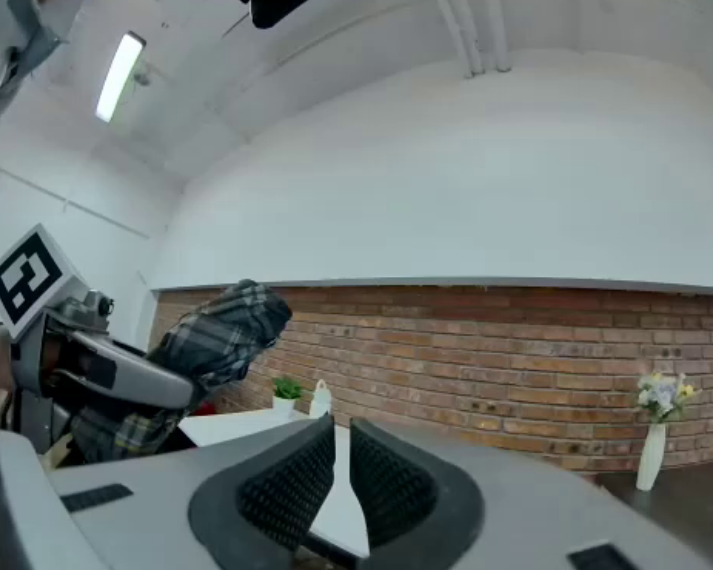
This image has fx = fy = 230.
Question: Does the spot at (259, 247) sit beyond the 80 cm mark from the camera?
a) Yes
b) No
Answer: a

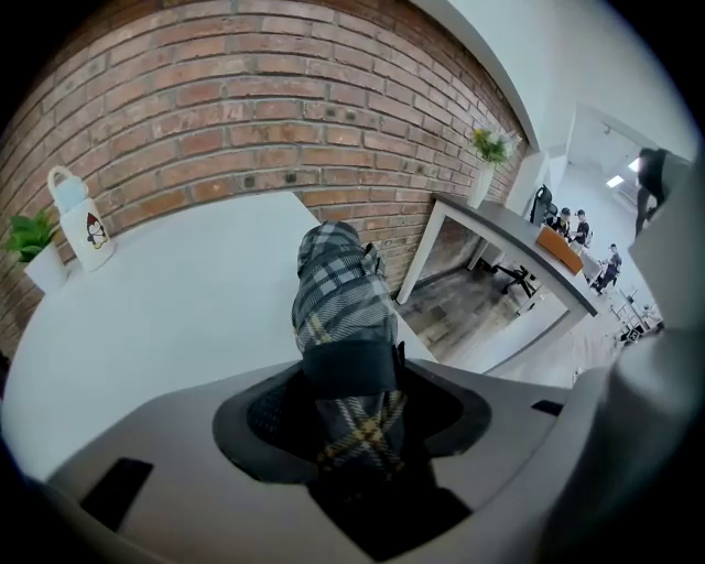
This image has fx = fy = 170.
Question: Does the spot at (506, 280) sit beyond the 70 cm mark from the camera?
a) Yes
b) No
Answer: a

